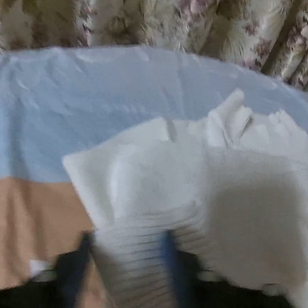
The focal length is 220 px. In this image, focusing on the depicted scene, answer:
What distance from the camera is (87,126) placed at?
0.203m

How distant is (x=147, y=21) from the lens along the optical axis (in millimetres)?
514

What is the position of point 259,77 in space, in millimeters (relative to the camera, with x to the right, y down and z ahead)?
(211, -154, 379)

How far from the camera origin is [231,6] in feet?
1.566

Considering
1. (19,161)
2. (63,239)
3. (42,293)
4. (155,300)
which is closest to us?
(42,293)

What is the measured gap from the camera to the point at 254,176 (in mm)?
199

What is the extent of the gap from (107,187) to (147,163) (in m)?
0.036

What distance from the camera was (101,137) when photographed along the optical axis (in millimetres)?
199

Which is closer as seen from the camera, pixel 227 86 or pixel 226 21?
pixel 227 86

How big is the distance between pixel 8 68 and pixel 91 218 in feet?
0.797

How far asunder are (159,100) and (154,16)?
38.4 cm

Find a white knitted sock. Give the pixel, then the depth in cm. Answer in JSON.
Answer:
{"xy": [143, 201], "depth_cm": 14.3}

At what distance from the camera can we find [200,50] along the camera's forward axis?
50.0 centimetres

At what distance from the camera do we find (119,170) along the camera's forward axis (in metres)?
0.167

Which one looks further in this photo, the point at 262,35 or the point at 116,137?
the point at 262,35

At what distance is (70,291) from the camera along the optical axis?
68 millimetres

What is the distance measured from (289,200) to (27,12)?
583mm

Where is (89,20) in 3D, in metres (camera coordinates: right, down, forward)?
(-0.136, -0.319, 0.425)
